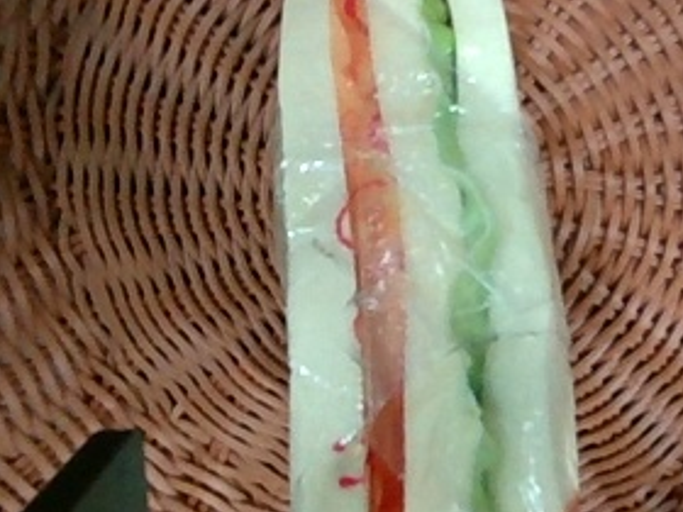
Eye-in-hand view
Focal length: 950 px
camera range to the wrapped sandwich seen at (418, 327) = 7 inches
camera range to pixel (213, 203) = 10 inches
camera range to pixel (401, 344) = 7 inches
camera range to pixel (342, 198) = 8 inches
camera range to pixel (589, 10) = 9 inches
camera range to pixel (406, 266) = 7 inches
